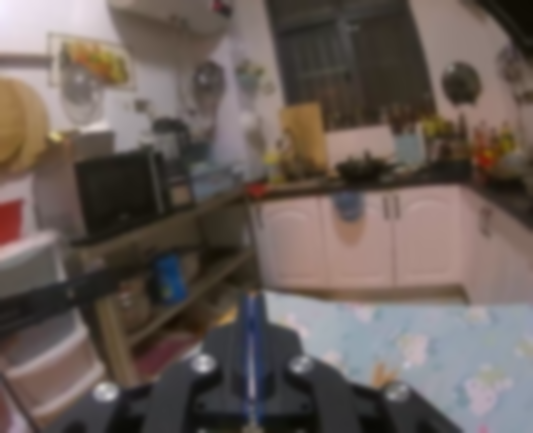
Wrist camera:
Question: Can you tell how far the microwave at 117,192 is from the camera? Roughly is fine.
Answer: about 3 feet

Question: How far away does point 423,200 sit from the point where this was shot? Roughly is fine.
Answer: about 5 feet

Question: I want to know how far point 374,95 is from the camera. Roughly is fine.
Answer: about 7 feet

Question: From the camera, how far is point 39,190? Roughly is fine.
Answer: about 3 feet

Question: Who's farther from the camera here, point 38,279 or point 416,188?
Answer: point 416,188

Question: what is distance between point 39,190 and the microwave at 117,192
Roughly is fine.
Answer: about 1 foot

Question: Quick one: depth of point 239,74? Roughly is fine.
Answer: about 7 feet

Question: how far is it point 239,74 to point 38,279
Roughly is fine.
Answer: about 6 feet

